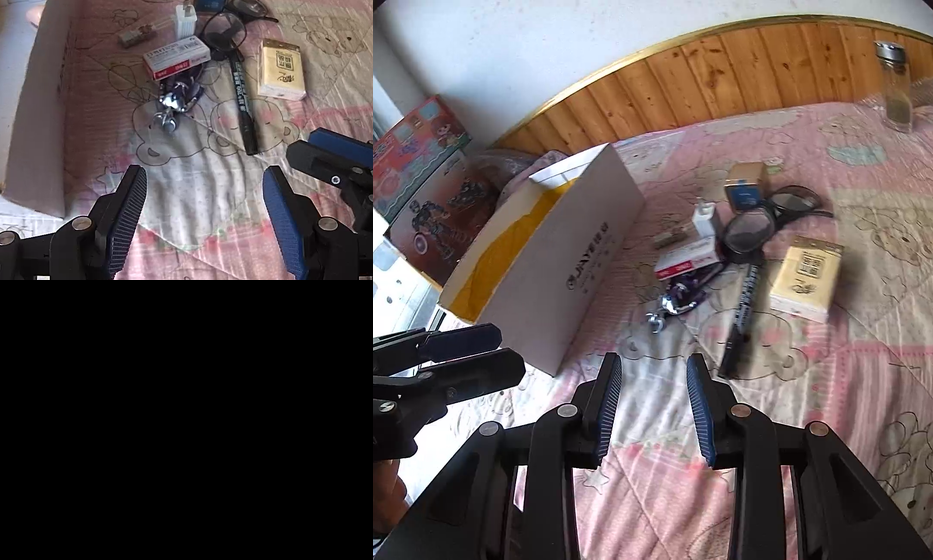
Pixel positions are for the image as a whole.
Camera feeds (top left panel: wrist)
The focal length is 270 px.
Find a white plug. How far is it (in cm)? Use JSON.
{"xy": [185, 20], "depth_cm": 30.2}
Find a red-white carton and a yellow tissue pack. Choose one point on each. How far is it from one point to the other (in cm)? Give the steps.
Red-white carton: at (177, 59), depth ≈ 28.6 cm
Yellow tissue pack: at (282, 69), depth ≈ 31.1 cm
Difference in the image plane ≈ 12.2 cm
Depth difference = 31.1 - 28.6 = 2.5 cm
Distance = √(difference in the image plane² + depth difference²) = √(12.2² + 2.5²) = 12.5 cm
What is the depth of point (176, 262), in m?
0.211
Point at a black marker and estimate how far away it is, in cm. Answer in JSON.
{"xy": [243, 104], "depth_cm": 29.5}
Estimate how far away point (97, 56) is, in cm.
30.2
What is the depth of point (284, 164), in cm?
27.9
